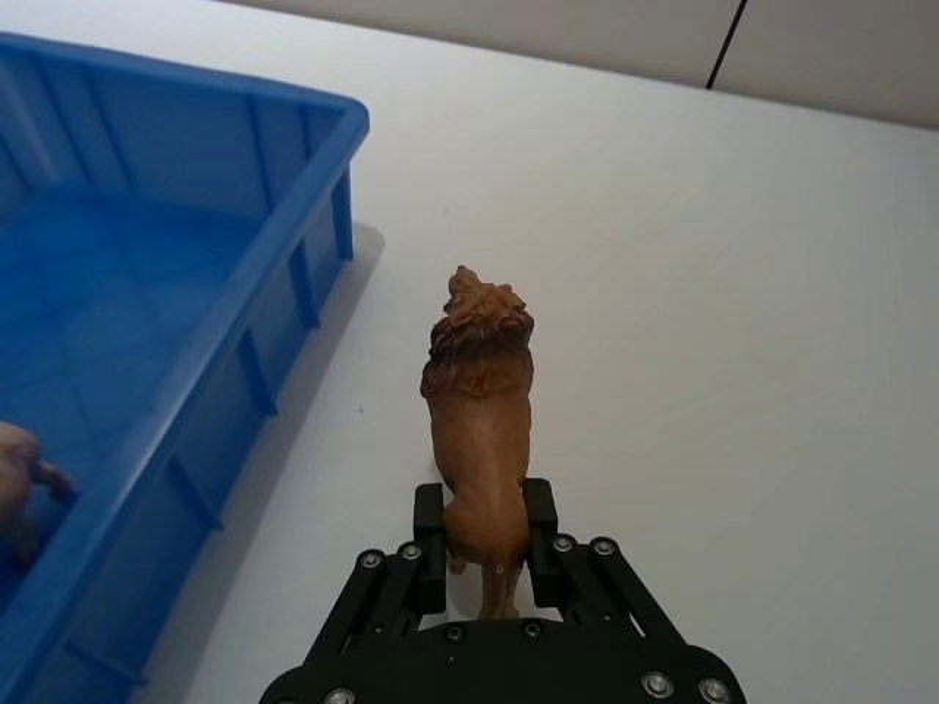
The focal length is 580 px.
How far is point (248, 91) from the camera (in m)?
0.24
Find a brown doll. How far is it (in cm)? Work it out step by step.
Pixel: (477, 373)
Edge pixels: (472, 560), (479, 279)
Size in the image = √((479 − 472)² + (560 − 279)²) = 281 px
Physical size ≈ 8.0 cm
Distance from the camera = focal length × physical size / size in the image = 580 × 8.0 / 281 = 16.5 cm
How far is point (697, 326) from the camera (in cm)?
28.6
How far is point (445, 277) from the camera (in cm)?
29.0
